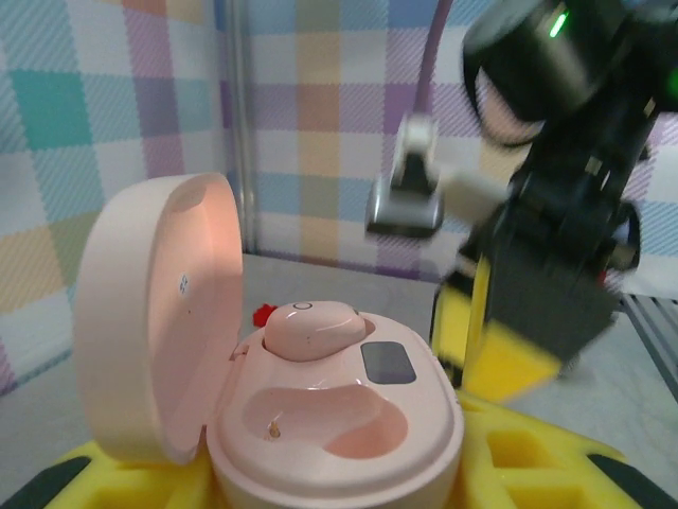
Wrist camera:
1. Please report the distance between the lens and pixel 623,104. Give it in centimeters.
23.0 centimeters
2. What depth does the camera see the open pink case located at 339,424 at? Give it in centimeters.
6.4 centimeters
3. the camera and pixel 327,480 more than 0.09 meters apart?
No
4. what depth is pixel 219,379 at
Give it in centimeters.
8.1 centimeters
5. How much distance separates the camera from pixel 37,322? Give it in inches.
20.3 inches
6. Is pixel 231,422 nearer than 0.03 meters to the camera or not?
No
